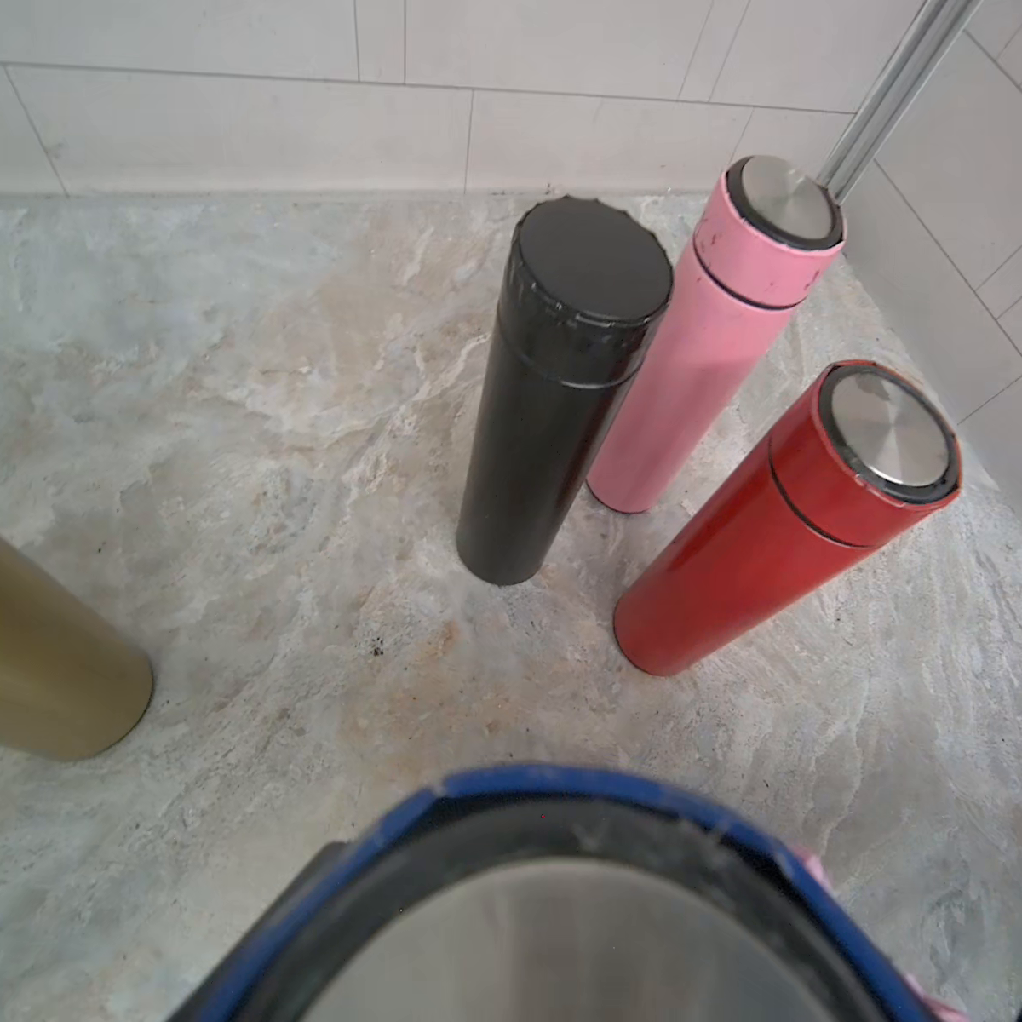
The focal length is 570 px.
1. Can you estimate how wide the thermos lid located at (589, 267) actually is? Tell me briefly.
Side to side, the width of the thermos lid located at (589, 267) is about 6 centimeters.
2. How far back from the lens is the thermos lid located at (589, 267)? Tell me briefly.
Looking through the camera, the thermos lid located at (589, 267) is about 20 centimeters away.
